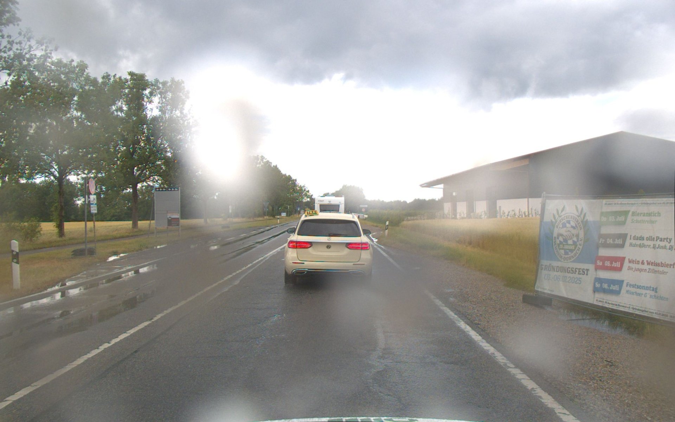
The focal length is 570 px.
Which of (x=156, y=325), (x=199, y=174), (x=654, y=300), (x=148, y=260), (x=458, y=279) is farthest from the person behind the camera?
(x=199, y=174)

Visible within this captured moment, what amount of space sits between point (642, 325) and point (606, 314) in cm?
115

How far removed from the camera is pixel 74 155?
33795 millimetres

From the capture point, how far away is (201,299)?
9605mm

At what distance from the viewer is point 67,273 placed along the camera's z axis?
51.1ft

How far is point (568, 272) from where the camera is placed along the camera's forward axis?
991 cm

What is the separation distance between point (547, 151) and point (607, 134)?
726 centimetres

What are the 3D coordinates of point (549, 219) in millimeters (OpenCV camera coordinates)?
(3829, 216, 10521)

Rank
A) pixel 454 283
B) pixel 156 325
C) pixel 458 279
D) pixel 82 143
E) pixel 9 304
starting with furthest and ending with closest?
pixel 82 143 > pixel 458 279 > pixel 454 283 > pixel 9 304 > pixel 156 325

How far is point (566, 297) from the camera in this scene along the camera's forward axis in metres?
9.95

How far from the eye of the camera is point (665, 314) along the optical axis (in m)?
8.02

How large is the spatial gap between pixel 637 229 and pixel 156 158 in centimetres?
4333

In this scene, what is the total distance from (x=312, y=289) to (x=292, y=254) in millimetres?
755

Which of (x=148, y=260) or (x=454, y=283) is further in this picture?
(x=148, y=260)

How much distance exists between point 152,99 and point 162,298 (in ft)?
157

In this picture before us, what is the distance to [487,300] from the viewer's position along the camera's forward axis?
414 inches

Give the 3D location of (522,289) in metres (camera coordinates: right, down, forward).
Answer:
(4.16, 1.82, 13.16)

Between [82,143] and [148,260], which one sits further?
[82,143]

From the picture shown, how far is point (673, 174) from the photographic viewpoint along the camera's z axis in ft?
231

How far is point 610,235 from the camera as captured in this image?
9148 mm

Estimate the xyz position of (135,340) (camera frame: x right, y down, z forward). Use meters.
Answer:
(-2.43, 1.48, 6.65)

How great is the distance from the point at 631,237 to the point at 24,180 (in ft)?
109

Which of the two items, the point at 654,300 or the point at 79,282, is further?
the point at 79,282
